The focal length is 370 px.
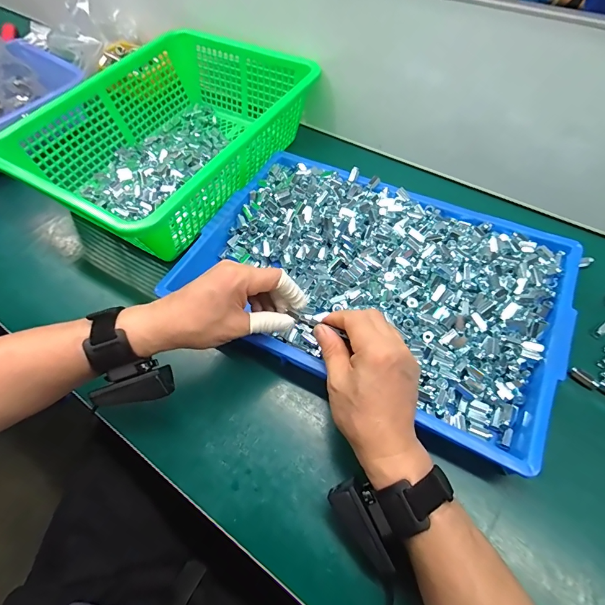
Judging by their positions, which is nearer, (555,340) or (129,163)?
(555,340)

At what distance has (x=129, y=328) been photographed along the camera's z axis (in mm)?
322

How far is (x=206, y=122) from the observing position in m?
0.668

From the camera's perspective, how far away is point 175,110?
67.7 centimetres

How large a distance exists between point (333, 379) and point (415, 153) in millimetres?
427

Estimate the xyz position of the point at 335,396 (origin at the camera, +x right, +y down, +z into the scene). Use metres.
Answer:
(0.028, 0.080, 0.313)

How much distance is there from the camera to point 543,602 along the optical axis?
0.303 meters

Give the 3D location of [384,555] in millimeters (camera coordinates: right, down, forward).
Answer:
(66, 202, 295)

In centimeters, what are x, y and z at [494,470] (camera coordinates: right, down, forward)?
(19.0, 16.6, 36.6)

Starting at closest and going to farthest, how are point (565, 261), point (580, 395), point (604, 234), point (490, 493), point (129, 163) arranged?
point (490, 493)
point (580, 395)
point (565, 261)
point (604, 234)
point (129, 163)

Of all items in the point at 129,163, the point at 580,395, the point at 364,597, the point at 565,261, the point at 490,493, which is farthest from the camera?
the point at 129,163

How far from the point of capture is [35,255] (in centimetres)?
53.3

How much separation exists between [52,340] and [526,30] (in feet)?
1.949

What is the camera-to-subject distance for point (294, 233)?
488 mm

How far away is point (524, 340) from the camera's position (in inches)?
15.25

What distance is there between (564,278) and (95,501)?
2.035ft

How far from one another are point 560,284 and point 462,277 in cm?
10.6

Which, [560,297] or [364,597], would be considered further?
[560,297]

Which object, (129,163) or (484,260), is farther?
(129,163)

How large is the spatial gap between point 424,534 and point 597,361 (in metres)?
0.293

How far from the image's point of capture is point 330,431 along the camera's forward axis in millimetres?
383

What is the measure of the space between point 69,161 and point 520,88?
63.9 cm

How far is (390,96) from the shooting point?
0.556 m
